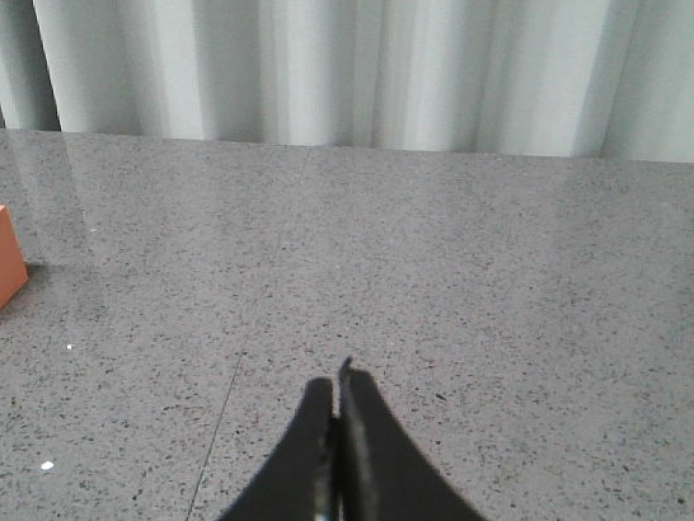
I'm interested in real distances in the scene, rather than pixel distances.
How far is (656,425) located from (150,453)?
27.5cm

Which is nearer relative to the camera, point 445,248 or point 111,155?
point 445,248

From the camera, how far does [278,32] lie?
2.062 ft

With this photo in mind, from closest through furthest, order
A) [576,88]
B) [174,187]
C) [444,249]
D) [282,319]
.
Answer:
[282,319] → [444,249] → [174,187] → [576,88]

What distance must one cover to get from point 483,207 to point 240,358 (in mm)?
278

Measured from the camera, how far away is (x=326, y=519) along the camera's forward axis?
0.073 metres

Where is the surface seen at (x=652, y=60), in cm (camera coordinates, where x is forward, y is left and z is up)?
(63.3, -30.3, 19.9)

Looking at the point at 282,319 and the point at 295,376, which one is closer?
the point at 295,376

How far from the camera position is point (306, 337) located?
15.98 inches

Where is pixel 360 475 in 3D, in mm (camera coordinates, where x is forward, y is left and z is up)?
(81, -2, -28)

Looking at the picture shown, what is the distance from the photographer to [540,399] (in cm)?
36.8

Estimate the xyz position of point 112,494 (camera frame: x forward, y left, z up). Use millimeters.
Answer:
(305, 114, -114)

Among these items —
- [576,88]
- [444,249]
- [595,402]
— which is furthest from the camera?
[576,88]

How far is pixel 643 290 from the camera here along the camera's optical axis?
18.24 inches

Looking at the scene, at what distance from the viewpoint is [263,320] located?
1.371 ft

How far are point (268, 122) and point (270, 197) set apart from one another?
158 mm

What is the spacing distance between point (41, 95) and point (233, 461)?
542 millimetres

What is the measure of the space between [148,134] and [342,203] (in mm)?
284

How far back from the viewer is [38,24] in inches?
25.77

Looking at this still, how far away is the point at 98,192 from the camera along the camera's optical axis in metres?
0.566

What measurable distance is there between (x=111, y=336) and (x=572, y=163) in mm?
479

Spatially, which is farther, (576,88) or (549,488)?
(576,88)

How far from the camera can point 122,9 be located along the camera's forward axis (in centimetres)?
63.6
